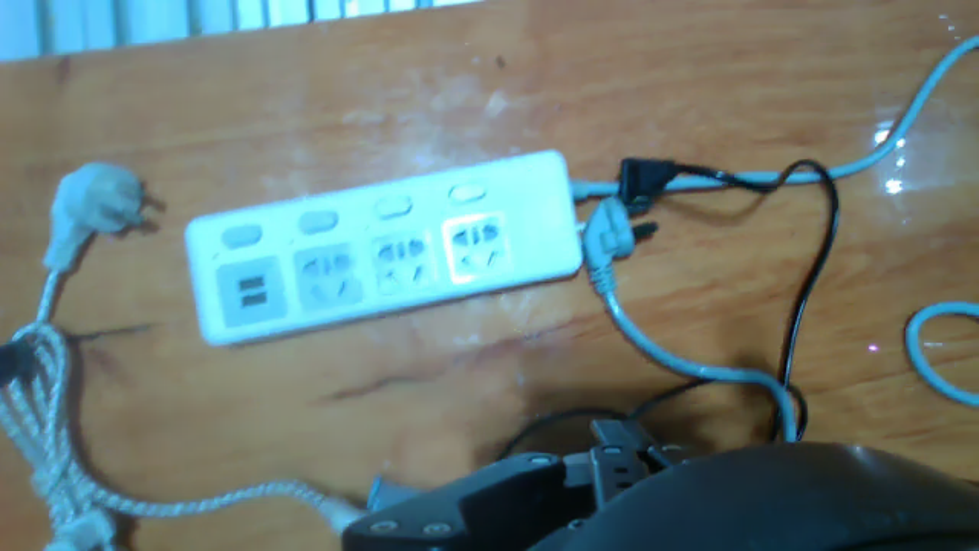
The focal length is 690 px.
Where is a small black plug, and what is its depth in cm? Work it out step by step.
Location: (647, 175)
Endpoints: (646, 211), (649, 159)
Size in pixels = √((649 - 646)² + (211 - 159)²) = 52 px
Actual size ≈ 3.0 cm
Distance from the camera = focal length · actual size / size in pixels = 690 · 3.0 / 52 = 39.8 cm
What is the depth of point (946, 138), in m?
0.411
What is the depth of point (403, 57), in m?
0.403
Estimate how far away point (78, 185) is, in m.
0.362
